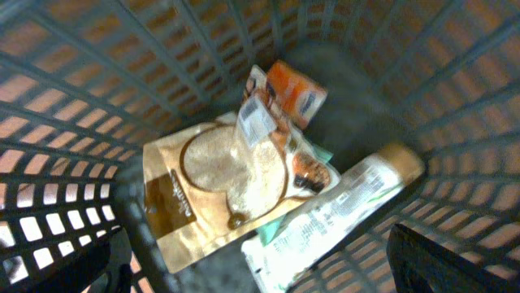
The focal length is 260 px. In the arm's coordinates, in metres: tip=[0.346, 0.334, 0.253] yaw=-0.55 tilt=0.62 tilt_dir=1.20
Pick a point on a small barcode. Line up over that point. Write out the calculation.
Small barcode: pixel (249, 108)
Going straight down, the gripper lands at: (282, 207)
Gap right in the image: about -0.037 m
Gap up in the image: about 0.108 m
Image right, in the arm's axes = (cos(yaw), sin(yaw)) = (cos(-0.55), sin(-0.55)) = (0.853, -0.523)
Image up, in the arm's axes = (-sin(yaw), cos(yaw)) = (0.523, 0.853)
Move = gap right * image right + gap up * image up = -0.037 * (0.853, -0.523) + 0.108 * (0.523, 0.853) = (0.025, 0.111) m
New position = tip + move = (0.346, 0.334) + (0.025, 0.111) = (0.371, 0.445) m
Length of the move = sqrt(0.025^2 + 0.111^2) = 0.114 m
Already lined up (within 0.02 m)? 0.114 >= 0.02, so no
